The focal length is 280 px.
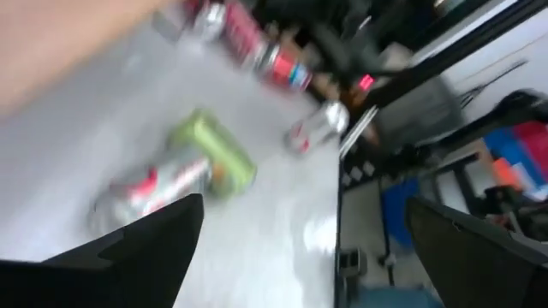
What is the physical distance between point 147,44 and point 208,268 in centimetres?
35.3

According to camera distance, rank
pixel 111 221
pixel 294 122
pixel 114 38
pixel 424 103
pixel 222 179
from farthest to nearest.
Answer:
pixel 424 103 > pixel 294 122 > pixel 222 179 > pixel 111 221 > pixel 114 38

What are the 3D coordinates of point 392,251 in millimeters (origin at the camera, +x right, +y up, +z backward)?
(964, -789, -2289)

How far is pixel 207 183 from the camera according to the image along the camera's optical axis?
33.4 centimetres

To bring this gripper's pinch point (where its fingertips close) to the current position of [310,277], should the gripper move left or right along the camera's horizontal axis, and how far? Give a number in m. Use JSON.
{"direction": "right", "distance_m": 0.046}

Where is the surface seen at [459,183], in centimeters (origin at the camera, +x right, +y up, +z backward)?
(162.1, -23.5, -243.5)

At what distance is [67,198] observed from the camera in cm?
26.9

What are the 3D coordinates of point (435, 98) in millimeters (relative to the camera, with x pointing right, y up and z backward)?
(745, 272, -1289)

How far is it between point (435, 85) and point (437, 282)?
1.49 meters

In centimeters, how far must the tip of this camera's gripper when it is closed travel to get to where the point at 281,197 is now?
39.0

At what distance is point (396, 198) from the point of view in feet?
8.46

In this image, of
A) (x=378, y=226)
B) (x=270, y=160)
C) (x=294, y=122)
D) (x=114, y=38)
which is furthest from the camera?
(x=378, y=226)

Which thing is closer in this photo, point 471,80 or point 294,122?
point 294,122

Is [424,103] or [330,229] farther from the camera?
[424,103]

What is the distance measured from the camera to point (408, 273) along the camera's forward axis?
7.306 feet

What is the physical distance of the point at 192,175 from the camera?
0.30 m

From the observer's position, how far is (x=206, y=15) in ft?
1.68

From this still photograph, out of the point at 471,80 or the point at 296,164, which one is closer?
the point at 296,164

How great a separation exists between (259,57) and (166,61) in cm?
22.1

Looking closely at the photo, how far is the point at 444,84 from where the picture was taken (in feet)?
4.26

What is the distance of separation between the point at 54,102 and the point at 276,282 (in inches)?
14.15

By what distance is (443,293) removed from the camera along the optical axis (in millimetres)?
85

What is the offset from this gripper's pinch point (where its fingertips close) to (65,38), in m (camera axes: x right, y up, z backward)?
(-0.151, 0.098, -0.073)

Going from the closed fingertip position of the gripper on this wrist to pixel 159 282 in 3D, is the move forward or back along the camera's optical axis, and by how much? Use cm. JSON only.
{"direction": "back", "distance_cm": 3.4}

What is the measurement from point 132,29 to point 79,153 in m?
0.15

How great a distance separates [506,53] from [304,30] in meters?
2.26

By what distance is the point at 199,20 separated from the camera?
51.6 centimetres
